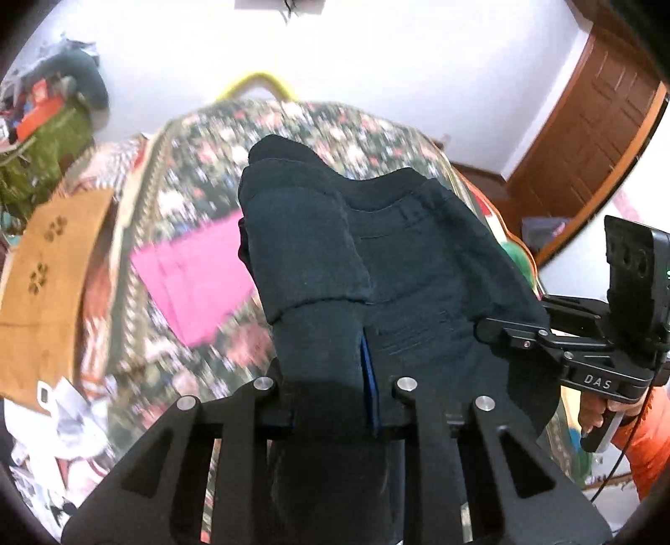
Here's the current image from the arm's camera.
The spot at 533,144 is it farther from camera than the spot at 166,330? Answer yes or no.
yes
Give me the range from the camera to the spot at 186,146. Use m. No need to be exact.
about 0.44 meters
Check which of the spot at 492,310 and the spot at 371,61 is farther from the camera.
the spot at 371,61
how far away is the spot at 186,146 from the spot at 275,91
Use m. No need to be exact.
about 0.90 meters
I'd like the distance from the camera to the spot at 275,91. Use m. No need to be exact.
about 1.07 meters
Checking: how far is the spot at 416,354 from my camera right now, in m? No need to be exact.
about 0.16 meters
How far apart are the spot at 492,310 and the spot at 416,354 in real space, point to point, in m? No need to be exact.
about 0.06 meters
